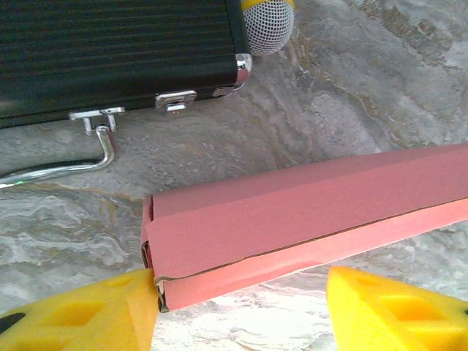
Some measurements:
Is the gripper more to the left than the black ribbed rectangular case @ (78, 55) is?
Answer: Nope
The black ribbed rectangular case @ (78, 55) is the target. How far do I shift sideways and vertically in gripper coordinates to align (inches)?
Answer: 3.5 left, 2.5 up
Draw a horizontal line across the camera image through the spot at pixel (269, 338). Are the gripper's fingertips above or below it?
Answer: Above
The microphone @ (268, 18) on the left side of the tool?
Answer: Nope
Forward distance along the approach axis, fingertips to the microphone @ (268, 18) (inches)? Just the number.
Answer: 6.3
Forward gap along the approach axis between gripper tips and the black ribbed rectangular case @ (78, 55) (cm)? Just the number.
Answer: 9.7
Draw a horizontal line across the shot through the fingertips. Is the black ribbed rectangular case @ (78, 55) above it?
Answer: Yep
